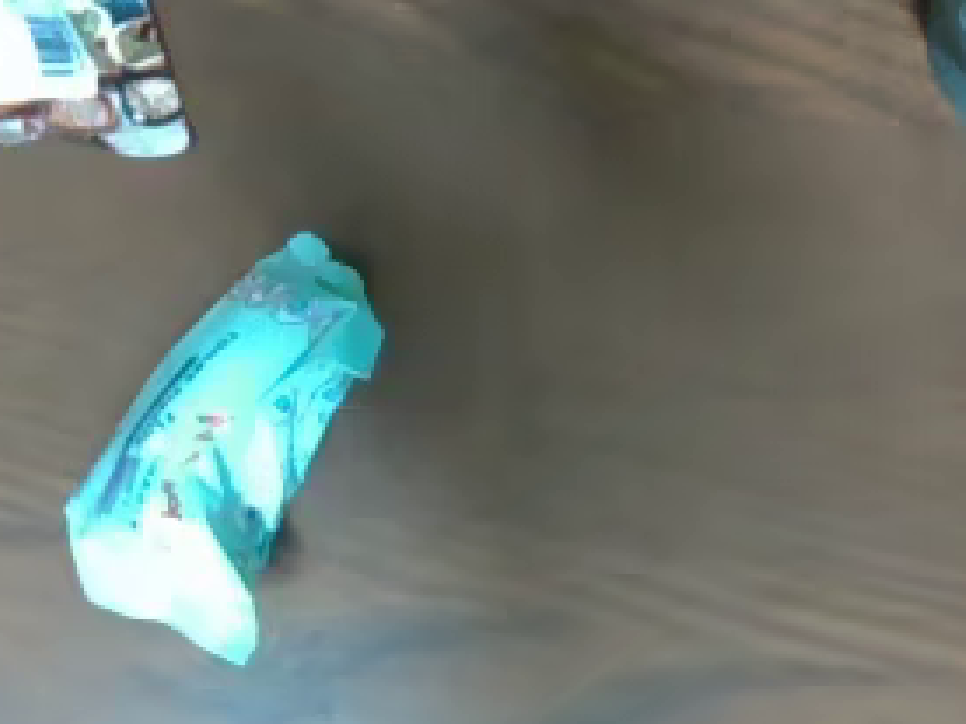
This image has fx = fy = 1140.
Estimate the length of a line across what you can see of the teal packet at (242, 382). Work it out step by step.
True size: about 12.4 cm
Edge pixels: (144, 617), (303, 236)
Size in pixels = sqrt((303 - 144)^2 + (617 - 236)^2) = 413 px
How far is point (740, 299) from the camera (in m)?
0.378
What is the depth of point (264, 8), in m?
0.386
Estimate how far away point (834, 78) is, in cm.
40.3
